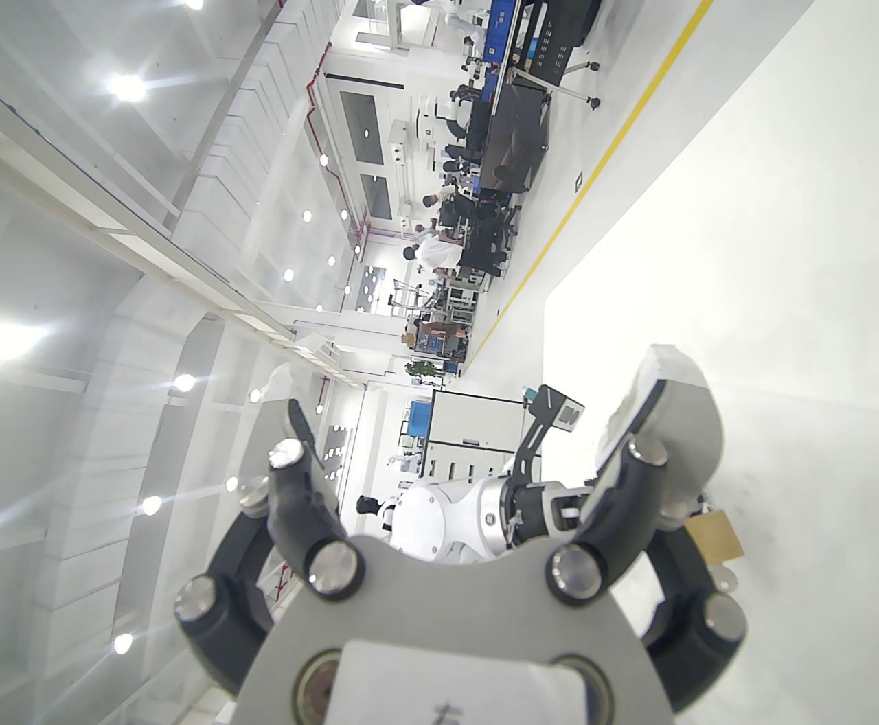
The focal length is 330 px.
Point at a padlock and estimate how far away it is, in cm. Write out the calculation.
Pixel: (715, 536)
Edges: (702, 514), (725, 561)
Size in pixels = √((725 − 702)² + (561 − 514)²) = 52 px
Physical size ≈ 3.6 cm
Depth = focal length × physical size ÷ size in pixels = 330 × 3.6 ÷ 52 = 22.8 cm
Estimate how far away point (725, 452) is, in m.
0.284
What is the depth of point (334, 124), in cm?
557.1
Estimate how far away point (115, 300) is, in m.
2.536
